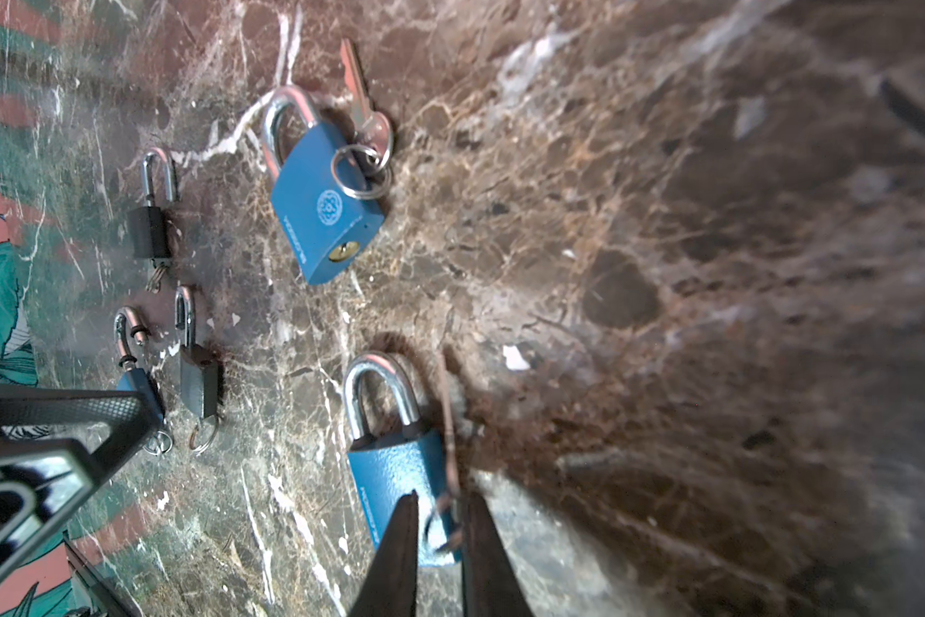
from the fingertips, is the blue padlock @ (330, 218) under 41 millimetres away no
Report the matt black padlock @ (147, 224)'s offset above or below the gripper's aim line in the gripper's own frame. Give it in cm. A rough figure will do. Shift 3 centimetres up.
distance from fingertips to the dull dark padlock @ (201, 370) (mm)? The gap is 152 millimetres.
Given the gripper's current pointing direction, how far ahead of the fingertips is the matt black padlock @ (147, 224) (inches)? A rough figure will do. 6 inches ahead.
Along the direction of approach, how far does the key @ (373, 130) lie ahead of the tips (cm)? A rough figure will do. Approximately 6 centimetres.
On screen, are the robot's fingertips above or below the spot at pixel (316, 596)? The robot's fingertips appear above the spot at pixel (316, 596) in the photo.
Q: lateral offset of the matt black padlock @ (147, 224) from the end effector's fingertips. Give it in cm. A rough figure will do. Roughly 16 centimetres left.
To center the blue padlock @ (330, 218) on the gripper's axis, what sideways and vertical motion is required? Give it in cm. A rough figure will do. You'd move 3 centimetres left and 6 centimetres up.
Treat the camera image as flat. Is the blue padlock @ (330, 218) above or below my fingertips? The blue padlock @ (330, 218) appears above the fingertips in the camera image.
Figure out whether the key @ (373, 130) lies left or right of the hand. Left, I think.
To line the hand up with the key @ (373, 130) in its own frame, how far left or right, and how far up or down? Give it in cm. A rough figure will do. Move 2 centimetres left and 8 centimetres up.
